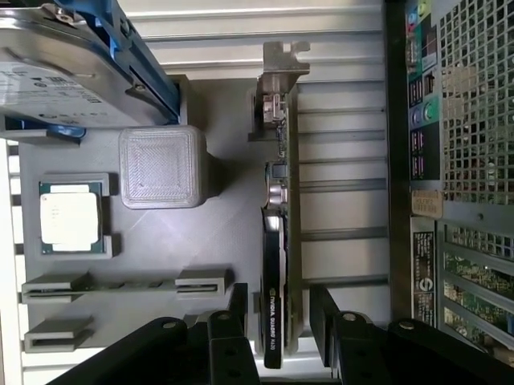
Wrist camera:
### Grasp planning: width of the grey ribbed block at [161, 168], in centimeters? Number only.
2.9

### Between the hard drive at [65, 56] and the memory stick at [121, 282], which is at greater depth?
memory stick

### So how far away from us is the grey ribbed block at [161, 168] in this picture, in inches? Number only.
4.3

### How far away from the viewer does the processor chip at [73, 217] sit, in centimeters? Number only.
23.1

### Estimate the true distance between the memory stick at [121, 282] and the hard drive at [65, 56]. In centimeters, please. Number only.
18.0

